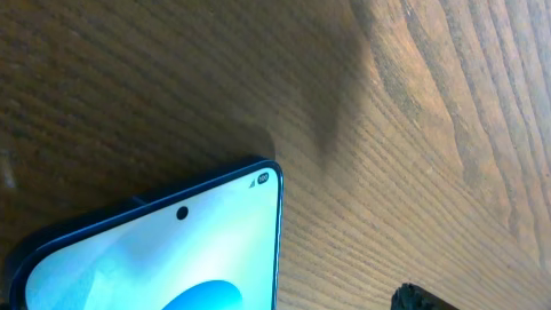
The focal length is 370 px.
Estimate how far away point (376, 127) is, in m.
0.138
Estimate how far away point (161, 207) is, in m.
0.090
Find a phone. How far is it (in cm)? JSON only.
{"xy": [141, 281], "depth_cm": 9.2}
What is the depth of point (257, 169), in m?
0.105
